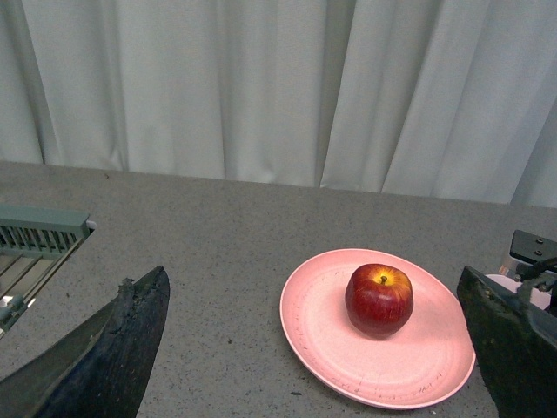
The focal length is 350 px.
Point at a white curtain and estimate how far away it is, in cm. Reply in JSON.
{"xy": [261, 86], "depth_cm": 62.5}
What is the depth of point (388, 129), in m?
0.652
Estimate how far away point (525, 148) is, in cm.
64.9
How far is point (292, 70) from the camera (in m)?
0.598
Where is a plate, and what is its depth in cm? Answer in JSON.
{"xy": [322, 349], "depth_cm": 39.4}
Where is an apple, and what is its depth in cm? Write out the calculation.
Location: (379, 299)
Edge pixels: (345, 301), (412, 301)
Size in the image = 412 - 345 = 67 px
Actual size ≈ 7.3 cm
Distance from the camera = focal length * actual size / size in the image = 350 * 7.3 / 67 = 38.1 cm
